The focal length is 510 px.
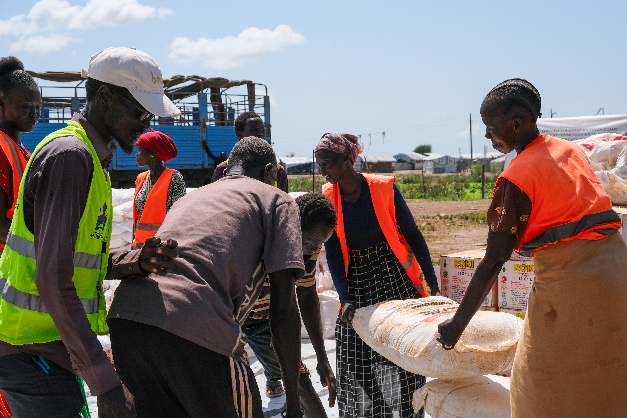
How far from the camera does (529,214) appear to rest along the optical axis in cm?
162

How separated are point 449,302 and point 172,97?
11300mm

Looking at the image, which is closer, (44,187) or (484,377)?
(44,187)

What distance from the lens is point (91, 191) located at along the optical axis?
1.39 meters

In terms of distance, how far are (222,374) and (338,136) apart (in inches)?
65.8

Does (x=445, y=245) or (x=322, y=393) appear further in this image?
(x=445, y=245)

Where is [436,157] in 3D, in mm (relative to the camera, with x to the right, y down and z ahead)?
(13382, -5592, 54969)

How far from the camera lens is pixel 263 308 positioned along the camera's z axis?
2.49m

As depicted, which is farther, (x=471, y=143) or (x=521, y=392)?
(x=471, y=143)

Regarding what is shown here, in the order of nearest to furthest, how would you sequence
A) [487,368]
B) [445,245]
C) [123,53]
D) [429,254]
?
[123,53] → [487,368] → [429,254] → [445,245]

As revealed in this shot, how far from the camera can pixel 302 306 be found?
2.48 meters

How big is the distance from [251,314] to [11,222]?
1155mm

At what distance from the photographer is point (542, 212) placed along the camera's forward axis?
1.60m

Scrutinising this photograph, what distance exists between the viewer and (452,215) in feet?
42.4

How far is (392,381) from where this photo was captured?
2.54m

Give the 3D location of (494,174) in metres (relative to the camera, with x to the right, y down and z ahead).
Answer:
(9.07, -1.74, 25.44)

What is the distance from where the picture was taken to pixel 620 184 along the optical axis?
145 inches

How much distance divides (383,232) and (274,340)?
121 cm

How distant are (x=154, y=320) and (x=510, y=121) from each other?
1.30 m

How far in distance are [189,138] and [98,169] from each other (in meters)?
11.2

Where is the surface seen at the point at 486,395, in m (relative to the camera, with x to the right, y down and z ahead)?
(0.71, 0.77, 2.09)

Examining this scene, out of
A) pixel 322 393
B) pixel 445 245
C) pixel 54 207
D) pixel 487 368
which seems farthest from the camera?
pixel 445 245

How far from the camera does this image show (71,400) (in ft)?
4.89
